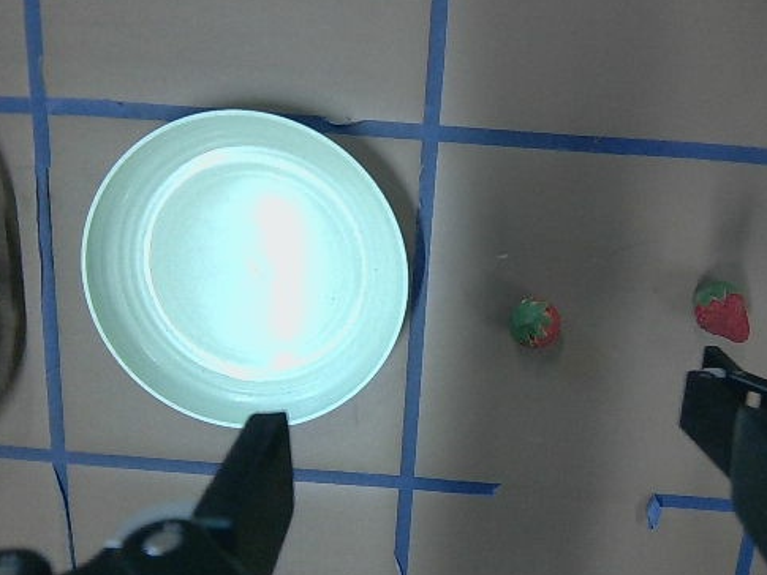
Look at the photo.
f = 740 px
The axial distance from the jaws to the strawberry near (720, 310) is 27.7 cm.
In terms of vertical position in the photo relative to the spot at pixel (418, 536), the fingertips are further up.
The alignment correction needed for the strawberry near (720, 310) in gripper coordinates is 13.8 cm to the right and 5.3 cm down.
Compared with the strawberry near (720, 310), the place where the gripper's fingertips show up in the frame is lower.
